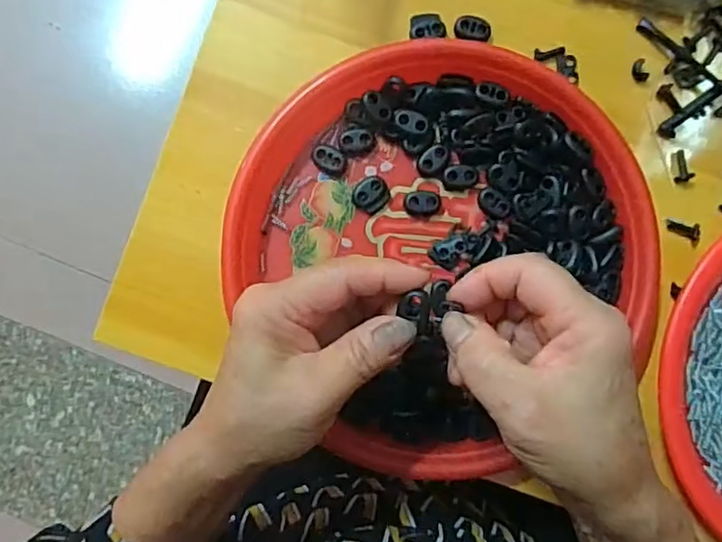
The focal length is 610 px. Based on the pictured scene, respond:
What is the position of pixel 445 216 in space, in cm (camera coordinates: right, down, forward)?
(5.0, -3.2, 36.1)

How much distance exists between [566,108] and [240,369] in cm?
23.5

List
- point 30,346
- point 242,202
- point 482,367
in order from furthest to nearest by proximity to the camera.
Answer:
point 30,346, point 242,202, point 482,367

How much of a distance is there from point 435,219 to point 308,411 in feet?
0.500

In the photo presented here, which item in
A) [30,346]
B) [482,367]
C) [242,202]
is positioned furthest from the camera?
[30,346]

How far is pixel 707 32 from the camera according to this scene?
1.207ft

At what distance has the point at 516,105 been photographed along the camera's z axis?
14.07 inches

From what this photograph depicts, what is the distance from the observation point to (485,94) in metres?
0.353

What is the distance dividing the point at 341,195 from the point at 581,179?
0.455ft

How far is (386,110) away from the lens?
1.150 feet

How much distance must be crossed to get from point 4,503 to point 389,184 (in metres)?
0.806

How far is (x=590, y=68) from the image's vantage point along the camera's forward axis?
0.367m

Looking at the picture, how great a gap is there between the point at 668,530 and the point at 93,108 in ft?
3.115

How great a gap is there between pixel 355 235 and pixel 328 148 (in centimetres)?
5.3

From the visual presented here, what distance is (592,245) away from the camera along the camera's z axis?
34.7cm

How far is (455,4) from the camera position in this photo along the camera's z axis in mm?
368

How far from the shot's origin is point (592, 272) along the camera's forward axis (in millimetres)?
343

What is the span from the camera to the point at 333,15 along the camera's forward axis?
1.197ft

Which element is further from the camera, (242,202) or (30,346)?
(30,346)

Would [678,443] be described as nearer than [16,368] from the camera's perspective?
Yes

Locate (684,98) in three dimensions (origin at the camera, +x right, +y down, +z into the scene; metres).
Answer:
(0.195, -0.104, 0.367)

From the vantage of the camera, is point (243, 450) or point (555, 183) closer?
point (243, 450)

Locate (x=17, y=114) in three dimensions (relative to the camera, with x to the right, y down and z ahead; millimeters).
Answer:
(-501, -228, 899)
